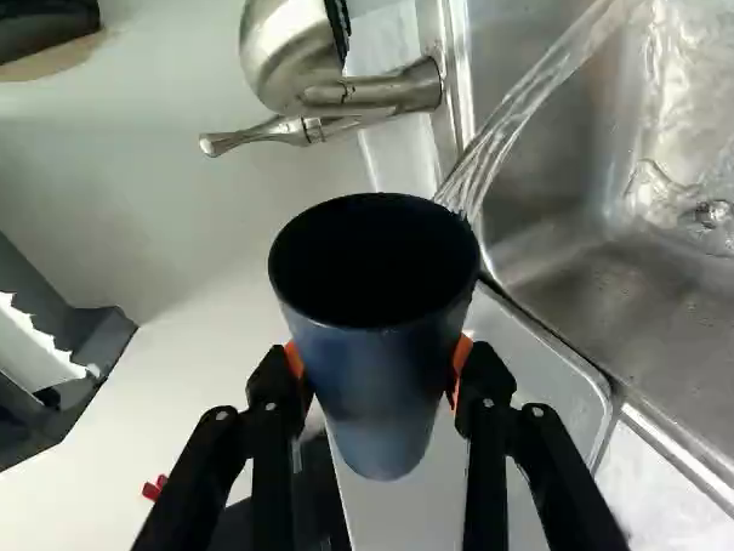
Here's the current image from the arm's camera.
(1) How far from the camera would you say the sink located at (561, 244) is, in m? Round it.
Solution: Roughly 0.40 m.
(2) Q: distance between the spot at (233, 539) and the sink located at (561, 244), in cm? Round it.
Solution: The distance is about 67 cm.
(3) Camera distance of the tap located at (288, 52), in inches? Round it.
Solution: Looks like 5 in.
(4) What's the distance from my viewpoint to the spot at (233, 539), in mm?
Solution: Roughly 455 mm.
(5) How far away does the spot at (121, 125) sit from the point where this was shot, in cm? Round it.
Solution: Roughly 36 cm from the viewpoint.
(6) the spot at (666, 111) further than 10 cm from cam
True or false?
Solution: True.
